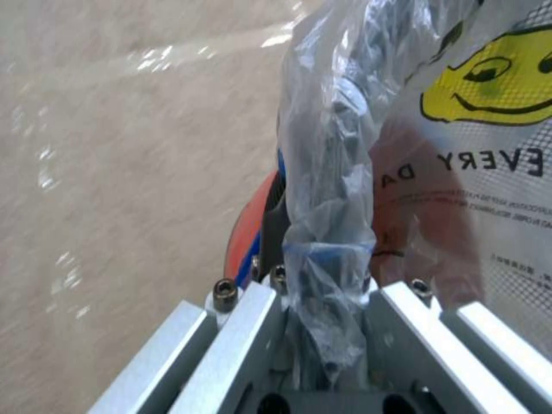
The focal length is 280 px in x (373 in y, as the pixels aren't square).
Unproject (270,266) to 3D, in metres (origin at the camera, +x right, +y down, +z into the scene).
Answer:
(-0.003, 0.019, 0.118)

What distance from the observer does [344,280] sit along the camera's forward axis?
9.2cm

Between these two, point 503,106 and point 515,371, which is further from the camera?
point 503,106

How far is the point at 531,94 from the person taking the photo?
0.146 m

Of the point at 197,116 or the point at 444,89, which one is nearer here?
the point at 444,89

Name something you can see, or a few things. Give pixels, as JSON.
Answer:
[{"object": "clear liner", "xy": [325, 231]}]

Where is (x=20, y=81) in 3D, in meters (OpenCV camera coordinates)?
(-0.357, -0.130, 0.388)

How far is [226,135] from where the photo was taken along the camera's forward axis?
425 millimetres

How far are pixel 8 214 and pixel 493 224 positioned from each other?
0.487 m

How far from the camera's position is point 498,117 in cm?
15.9

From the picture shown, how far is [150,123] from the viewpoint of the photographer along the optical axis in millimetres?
406

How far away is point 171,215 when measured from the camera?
0.373 m

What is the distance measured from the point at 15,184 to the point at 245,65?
1.108 ft

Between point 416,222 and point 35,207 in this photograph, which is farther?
point 35,207

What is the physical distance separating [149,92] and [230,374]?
430 mm

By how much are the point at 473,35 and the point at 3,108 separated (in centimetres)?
51.6

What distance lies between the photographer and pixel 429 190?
0.663 feet

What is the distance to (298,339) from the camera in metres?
0.092
